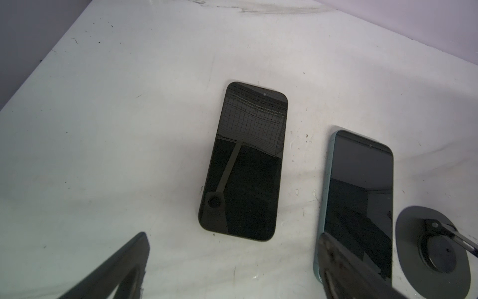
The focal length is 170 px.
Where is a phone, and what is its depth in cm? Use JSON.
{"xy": [356, 217], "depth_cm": 16.9}
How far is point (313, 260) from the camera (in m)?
0.158
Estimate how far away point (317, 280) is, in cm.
15.4
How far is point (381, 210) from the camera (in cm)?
17.4
